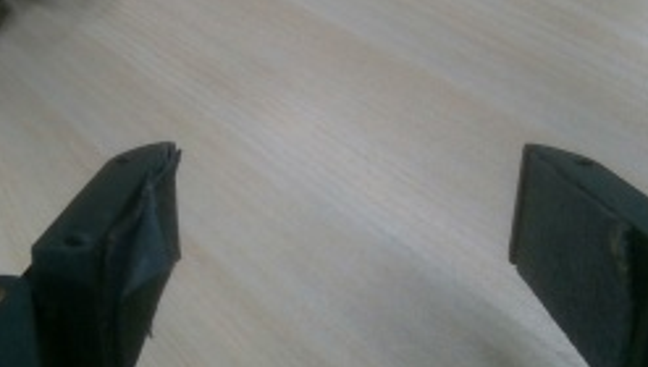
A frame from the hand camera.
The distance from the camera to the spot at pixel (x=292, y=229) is 0.153 metres.
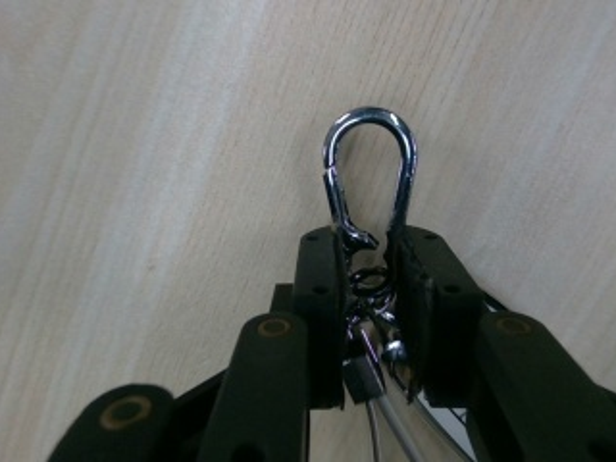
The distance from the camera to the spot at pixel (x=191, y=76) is 0.108 metres.
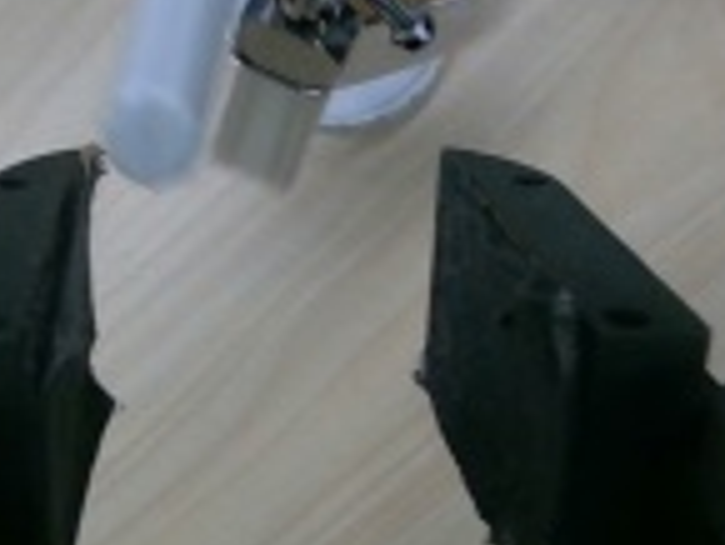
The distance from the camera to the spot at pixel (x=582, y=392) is 0.080 metres.
